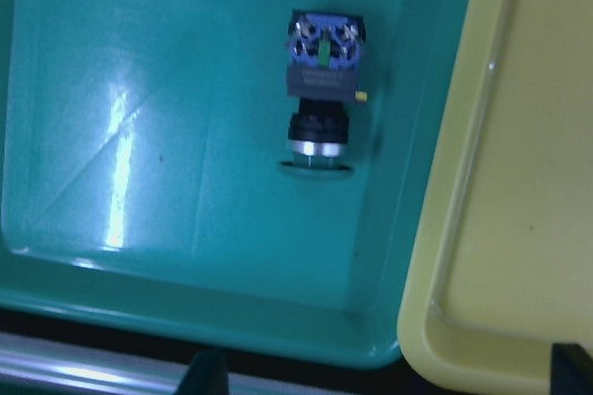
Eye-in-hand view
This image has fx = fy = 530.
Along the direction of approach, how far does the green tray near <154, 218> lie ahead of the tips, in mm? Approximately 128mm.
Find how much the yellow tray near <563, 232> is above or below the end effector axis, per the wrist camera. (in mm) Up by 9mm.
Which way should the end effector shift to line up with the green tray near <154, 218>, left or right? Left.
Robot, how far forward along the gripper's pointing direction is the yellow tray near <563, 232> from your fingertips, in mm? Approximately 125mm.
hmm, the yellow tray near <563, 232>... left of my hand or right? Right.
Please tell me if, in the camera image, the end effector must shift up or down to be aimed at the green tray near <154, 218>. Up.
